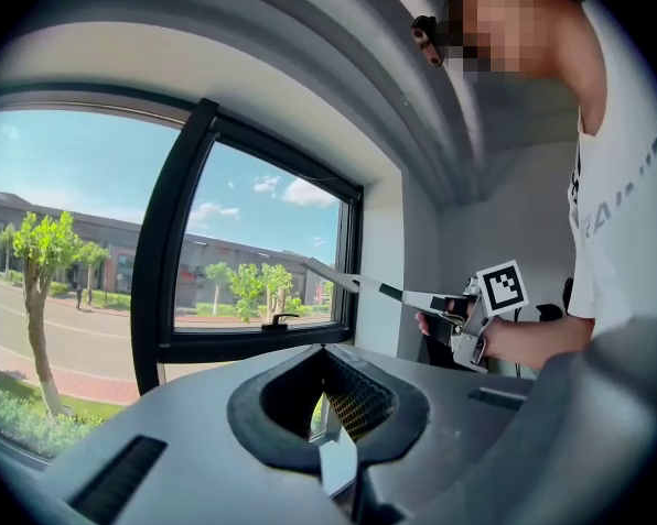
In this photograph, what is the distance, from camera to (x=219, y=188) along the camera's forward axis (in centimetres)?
56.2

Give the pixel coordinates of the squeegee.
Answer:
(354,282)

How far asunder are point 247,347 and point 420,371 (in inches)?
26.29

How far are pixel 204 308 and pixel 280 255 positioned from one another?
39.3 cm

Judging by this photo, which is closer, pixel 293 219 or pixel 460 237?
pixel 293 219

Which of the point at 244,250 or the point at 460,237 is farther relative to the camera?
the point at 460,237

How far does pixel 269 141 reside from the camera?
1.975ft

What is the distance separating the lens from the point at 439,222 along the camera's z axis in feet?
5.157

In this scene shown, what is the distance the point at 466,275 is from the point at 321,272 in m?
1.627

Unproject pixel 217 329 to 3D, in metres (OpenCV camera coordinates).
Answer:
(-0.421, 0.259, 0.540)

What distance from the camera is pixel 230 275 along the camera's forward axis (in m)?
0.605

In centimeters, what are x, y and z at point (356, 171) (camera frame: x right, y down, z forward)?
(16.2, -51.8, 87.4)

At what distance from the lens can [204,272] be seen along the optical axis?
21.01 inches

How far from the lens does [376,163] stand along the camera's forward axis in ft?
2.599

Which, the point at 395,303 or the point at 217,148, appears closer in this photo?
the point at 217,148

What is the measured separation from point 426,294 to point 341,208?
89.0 centimetres

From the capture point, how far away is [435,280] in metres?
1.367

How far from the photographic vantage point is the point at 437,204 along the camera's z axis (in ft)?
4.960
